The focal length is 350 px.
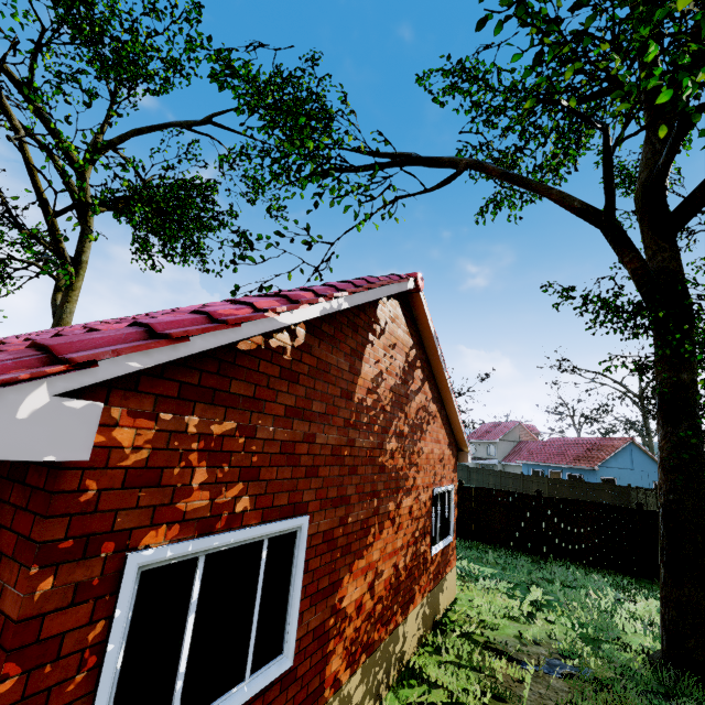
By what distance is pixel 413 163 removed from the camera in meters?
10.8

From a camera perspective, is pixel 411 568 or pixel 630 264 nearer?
pixel 411 568

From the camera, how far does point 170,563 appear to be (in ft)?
8.36

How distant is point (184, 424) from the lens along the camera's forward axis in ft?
8.77

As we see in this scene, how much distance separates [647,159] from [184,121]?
2670 cm

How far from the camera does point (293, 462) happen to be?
3783mm

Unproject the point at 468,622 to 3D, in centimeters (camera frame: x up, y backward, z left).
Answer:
(-622, -810, -267)

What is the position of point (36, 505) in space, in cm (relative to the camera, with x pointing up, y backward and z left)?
(-86, -199, 178)

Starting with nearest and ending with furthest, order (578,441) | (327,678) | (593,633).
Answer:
(327,678) < (593,633) < (578,441)

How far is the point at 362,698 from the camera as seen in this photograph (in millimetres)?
4859

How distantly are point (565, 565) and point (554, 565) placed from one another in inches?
23.7

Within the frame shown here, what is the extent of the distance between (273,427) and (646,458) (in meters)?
47.4

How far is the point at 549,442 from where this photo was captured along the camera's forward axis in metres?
45.2

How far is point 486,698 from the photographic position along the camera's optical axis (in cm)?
548

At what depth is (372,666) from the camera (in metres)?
5.16

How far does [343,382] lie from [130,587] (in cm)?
304

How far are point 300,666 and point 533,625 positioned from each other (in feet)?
23.0

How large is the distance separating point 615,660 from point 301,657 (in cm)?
687

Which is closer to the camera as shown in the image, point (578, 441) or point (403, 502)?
point (403, 502)

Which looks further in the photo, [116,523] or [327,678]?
[327,678]

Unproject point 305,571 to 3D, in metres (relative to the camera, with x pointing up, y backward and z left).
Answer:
(-2.41, -3.88, 0.52)

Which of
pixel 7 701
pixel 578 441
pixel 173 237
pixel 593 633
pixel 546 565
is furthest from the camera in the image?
pixel 578 441

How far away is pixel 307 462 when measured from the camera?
401cm
